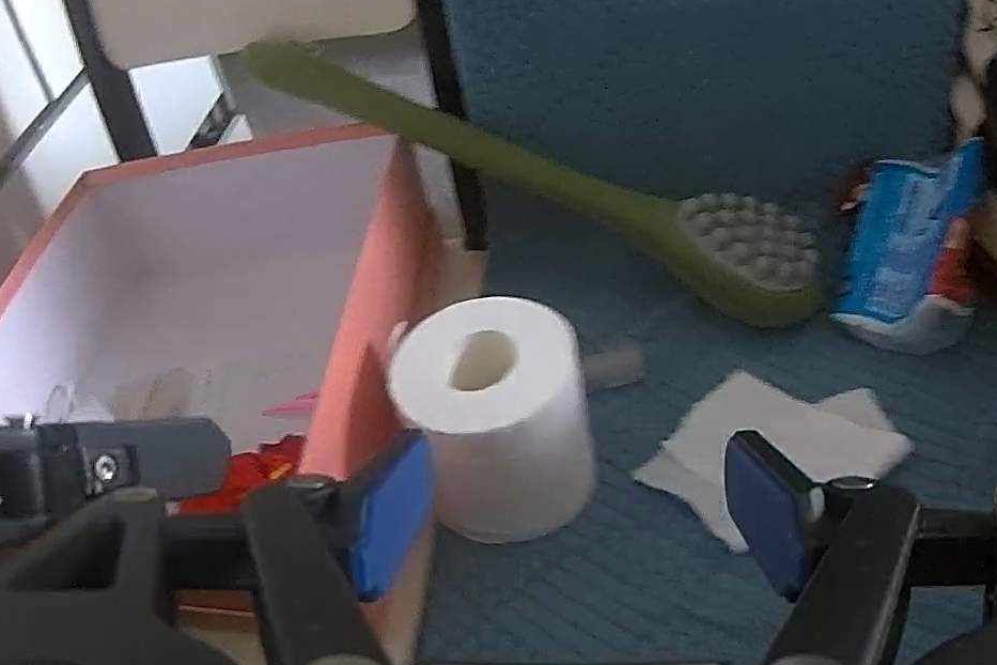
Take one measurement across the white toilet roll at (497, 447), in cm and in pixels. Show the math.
Real size ≈ 13.3 cm
Endpoints: (470, 300), (515, 542)
Apparent size = sqrt((515 - 470)^2 + (542 - 300)^2) = 246 px
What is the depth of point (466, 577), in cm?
40.2
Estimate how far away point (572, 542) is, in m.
0.409
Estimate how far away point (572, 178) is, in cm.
51.9
